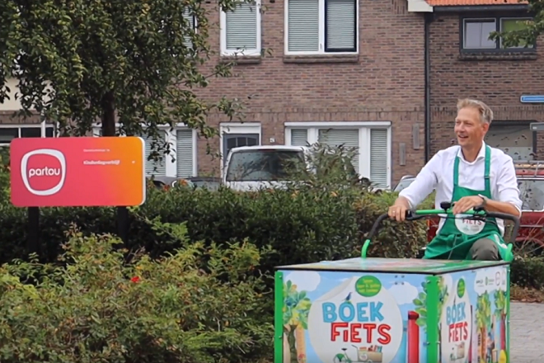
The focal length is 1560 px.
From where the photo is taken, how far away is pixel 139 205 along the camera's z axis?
40.6 feet

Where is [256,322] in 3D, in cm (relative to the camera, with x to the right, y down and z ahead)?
(-11, 101, 1116)

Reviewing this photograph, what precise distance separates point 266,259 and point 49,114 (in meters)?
5.62

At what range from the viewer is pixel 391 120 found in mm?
39656

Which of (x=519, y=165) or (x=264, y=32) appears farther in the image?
(x=264, y=32)

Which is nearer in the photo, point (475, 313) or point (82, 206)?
point (475, 313)

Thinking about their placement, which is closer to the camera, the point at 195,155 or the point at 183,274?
the point at 183,274

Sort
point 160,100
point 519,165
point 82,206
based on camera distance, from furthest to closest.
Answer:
point 519,165
point 160,100
point 82,206

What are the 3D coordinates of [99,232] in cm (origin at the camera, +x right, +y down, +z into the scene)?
(-140, 41, 1265)

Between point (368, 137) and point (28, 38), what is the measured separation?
24697 millimetres

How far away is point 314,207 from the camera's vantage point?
1200cm

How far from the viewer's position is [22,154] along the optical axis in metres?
12.2

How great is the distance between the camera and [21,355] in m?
8.79

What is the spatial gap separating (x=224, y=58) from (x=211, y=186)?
71.9ft

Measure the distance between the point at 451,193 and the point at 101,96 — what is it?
9771 millimetres

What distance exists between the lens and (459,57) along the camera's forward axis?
1572 inches

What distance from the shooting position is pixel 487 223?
8529 millimetres

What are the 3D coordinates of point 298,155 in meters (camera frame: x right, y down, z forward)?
(0.27, -0.26, 15.89)

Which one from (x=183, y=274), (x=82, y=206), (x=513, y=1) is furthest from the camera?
(x=513, y=1)

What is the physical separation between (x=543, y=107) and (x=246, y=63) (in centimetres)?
767

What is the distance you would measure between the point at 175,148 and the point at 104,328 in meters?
31.4

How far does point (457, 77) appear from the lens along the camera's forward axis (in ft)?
131

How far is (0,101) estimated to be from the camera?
18.7 metres
